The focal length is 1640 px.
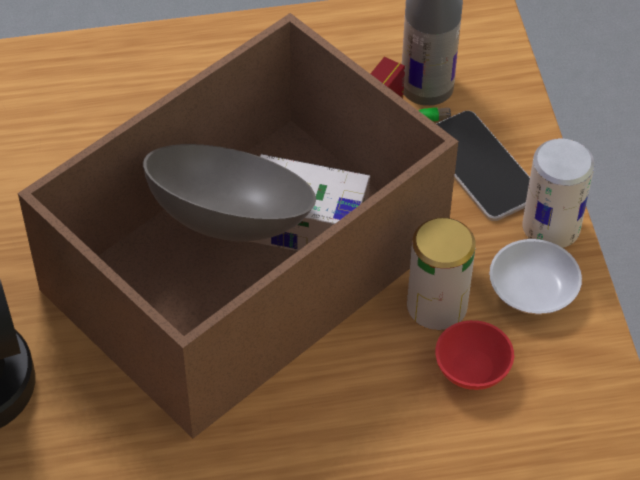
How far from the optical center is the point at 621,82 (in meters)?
3.006

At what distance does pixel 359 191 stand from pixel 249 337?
0.819ft

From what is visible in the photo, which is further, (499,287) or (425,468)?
(499,287)

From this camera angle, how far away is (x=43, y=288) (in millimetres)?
1796

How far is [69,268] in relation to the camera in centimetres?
168.7

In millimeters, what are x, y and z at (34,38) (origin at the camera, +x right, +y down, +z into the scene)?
(-356, -251, 2045)

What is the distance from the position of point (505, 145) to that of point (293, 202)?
30.7cm

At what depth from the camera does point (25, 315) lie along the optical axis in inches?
70.49

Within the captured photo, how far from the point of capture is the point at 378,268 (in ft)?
5.811

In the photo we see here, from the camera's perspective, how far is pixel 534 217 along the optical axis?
5.964 ft

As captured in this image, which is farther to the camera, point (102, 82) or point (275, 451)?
point (102, 82)

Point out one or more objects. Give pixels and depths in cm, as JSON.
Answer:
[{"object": "bowl", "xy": [535, 276], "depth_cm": 182.1}]

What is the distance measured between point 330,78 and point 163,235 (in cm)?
25.9

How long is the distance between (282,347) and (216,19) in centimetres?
53.1

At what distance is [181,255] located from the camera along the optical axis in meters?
1.837

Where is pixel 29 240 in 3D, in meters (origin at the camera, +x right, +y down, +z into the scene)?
(-0.308, 0.001, 1.736)

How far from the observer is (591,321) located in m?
1.790

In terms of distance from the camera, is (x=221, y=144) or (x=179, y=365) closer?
(x=179, y=365)
